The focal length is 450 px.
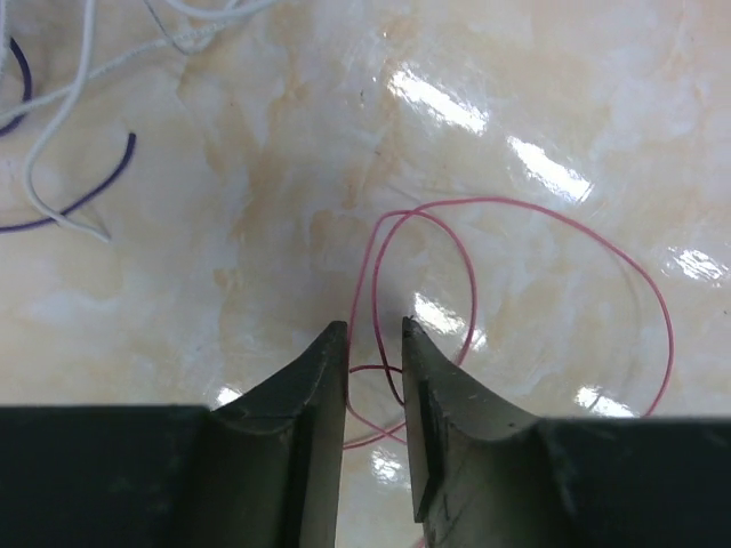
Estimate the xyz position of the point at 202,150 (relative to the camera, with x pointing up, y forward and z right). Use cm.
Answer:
(3.8, 13.5, -5.1)

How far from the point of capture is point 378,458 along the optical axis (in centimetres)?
16.6

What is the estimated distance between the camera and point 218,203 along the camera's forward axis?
13.9 centimetres

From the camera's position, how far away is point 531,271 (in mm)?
152

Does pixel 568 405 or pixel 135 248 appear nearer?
pixel 135 248

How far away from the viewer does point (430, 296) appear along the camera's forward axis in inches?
5.97

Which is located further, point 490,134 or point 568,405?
point 568,405

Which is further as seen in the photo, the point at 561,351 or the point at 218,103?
the point at 561,351

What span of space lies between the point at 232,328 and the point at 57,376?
0.06m

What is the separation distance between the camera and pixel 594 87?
13.8 centimetres

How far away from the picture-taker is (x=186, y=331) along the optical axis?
14.9 cm

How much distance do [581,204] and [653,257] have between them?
0.03 m

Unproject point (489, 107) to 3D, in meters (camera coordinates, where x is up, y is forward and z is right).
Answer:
(0.052, 0.138, 0.037)

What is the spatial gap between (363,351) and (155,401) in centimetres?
7.5

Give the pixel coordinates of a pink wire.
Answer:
(474, 296)

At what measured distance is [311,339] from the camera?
0.15 meters

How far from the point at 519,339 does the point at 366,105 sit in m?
0.10

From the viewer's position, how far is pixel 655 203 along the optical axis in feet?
0.49
